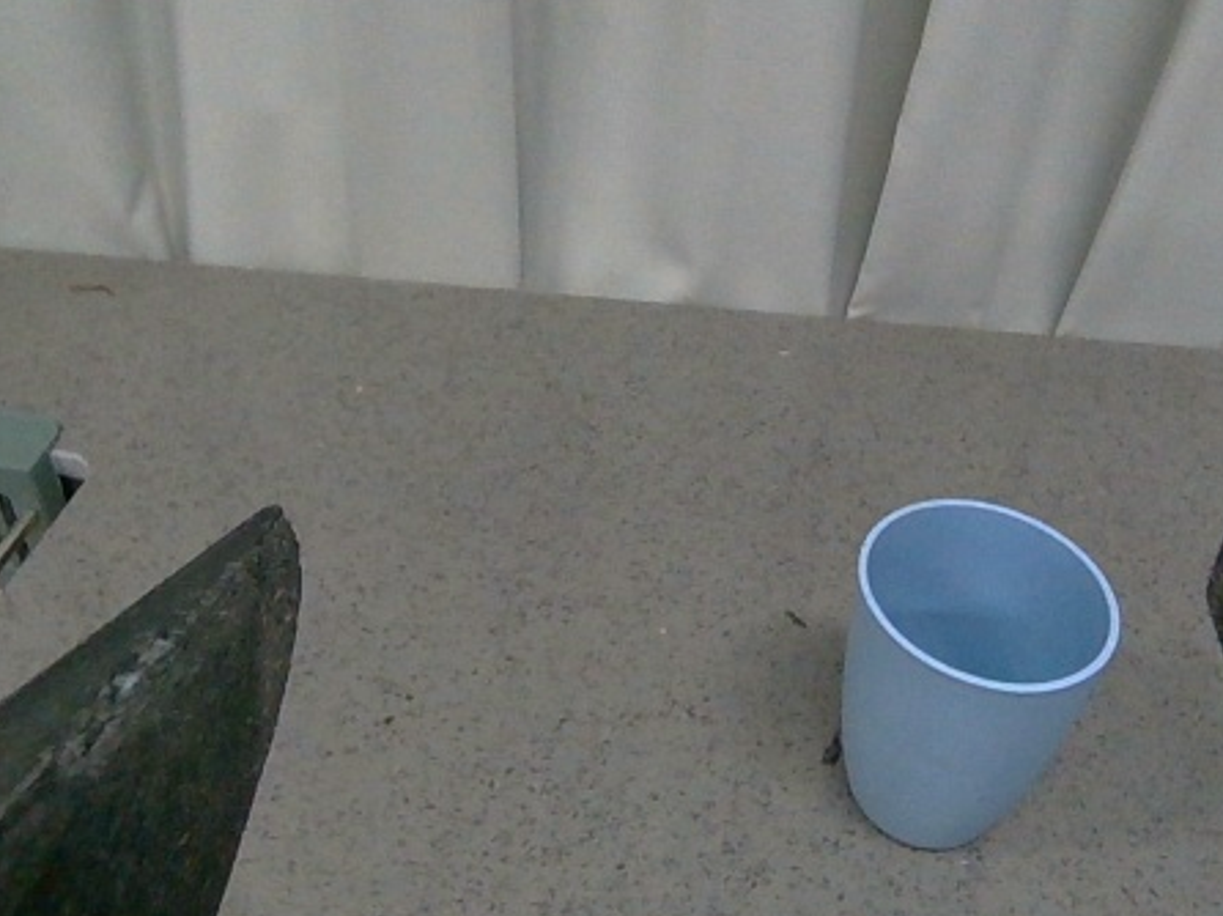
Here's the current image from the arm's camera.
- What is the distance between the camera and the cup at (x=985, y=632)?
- I'd say 0.387 metres.
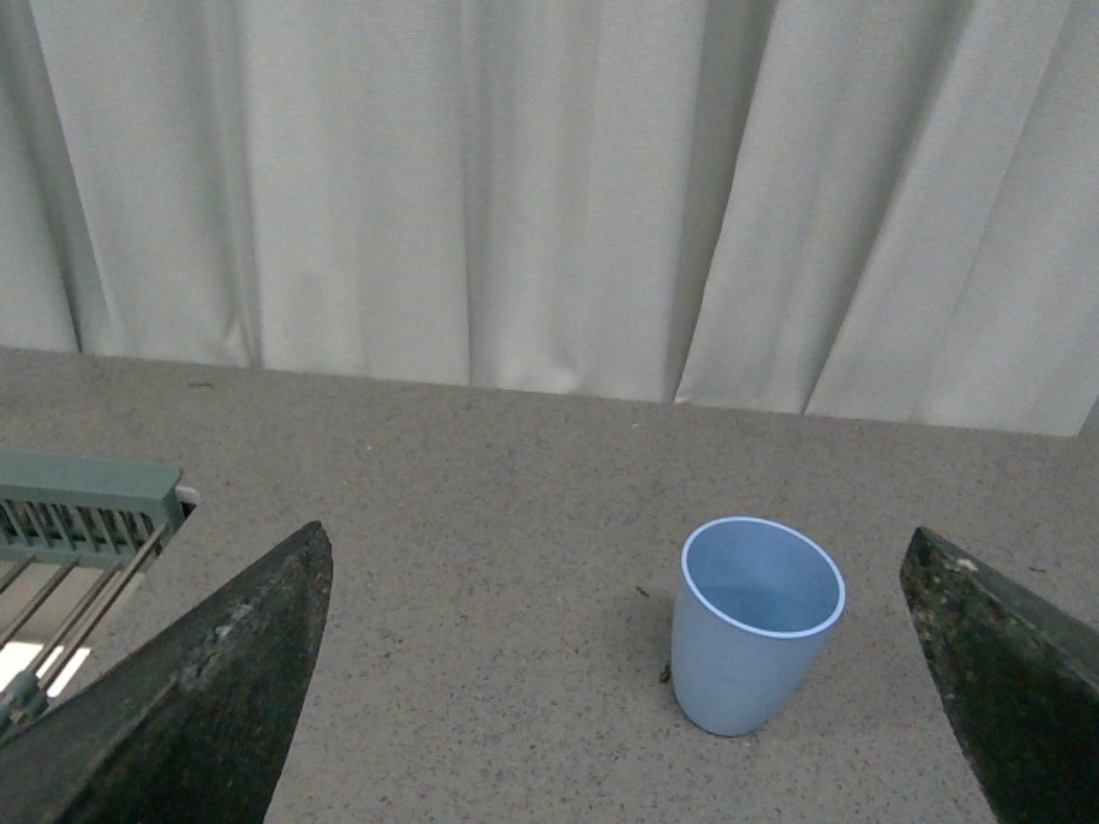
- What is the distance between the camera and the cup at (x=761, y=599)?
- I'd say 0.388 metres.
